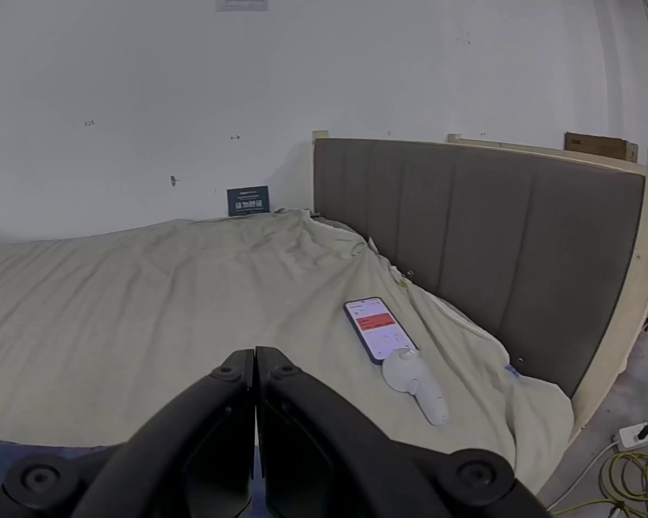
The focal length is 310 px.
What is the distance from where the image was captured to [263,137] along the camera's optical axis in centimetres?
119.1

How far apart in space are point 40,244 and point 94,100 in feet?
2.083

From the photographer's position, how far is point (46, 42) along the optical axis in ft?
2.139

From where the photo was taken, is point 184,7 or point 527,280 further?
point 184,7

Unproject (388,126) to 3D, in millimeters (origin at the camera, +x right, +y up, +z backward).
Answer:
(333, 625, -1385)

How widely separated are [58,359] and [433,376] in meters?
0.596

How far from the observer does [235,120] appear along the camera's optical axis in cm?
111.9

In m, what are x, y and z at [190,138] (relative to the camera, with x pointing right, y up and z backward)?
(-0.525, 0.477, -1.075)

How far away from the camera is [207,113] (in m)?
1.063

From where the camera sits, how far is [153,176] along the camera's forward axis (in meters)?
1.068

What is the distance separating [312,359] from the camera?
46.8cm

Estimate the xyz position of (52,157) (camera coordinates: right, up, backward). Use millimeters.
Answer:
(-1091, 391, -856)

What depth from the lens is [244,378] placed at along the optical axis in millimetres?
87

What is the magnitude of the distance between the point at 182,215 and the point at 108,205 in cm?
32.5

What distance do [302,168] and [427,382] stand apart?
109.5 centimetres

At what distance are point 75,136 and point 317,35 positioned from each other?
113.4 cm

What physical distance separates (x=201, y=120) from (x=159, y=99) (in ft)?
0.649

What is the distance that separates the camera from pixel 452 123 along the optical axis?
1522 mm

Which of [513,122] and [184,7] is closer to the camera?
[184,7]

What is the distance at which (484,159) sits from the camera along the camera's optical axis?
1.435ft

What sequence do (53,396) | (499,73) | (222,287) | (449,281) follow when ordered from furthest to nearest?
(499,73)
(222,287)
(449,281)
(53,396)

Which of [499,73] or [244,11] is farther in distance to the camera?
[499,73]

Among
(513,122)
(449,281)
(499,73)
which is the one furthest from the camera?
(513,122)
